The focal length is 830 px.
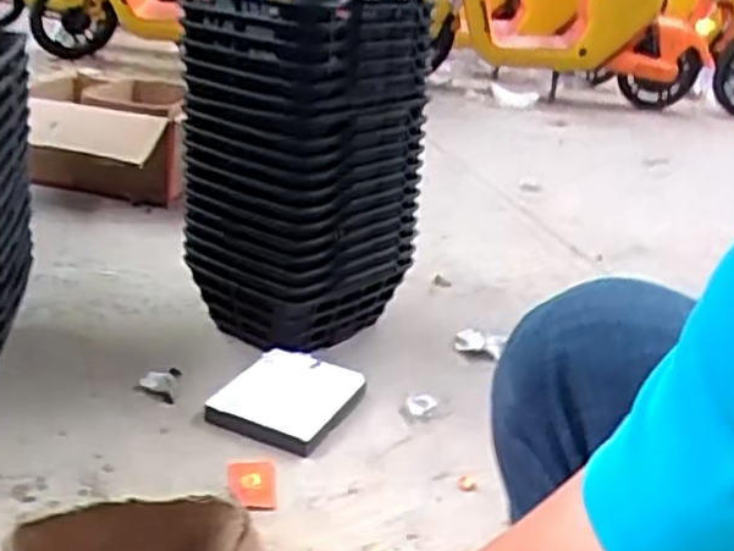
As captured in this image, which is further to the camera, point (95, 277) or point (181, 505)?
point (95, 277)

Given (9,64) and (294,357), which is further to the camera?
(294,357)

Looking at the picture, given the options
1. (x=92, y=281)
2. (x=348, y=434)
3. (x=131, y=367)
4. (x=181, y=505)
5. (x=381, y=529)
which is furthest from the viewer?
(x=92, y=281)

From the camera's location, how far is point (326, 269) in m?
1.215

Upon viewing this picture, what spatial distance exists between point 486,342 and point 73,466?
0.704 metres

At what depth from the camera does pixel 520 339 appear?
0.418 m

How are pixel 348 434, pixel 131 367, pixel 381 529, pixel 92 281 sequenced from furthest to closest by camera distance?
1. pixel 92 281
2. pixel 131 367
3. pixel 348 434
4. pixel 381 529

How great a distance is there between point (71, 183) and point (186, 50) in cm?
78.0

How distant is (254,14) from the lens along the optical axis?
3.773 feet

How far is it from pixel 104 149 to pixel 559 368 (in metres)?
1.576

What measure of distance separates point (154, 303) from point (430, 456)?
1.925 feet

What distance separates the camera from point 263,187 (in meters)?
1.198

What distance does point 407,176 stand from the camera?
132.8cm

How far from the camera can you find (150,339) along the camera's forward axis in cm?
129.7

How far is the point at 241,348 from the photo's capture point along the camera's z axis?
1288 mm

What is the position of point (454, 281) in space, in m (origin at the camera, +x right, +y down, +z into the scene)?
(0.178, 0.013, 1.704)

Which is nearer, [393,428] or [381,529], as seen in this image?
[381,529]

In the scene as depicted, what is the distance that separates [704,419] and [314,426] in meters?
0.844

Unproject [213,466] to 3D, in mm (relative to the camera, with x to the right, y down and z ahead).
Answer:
(-188, 232, 999)

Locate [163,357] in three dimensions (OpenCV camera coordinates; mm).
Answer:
(-302, 121, 1217)

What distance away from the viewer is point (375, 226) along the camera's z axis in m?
1.274

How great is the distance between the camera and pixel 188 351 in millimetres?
1251

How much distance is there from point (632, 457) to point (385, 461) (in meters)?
0.789
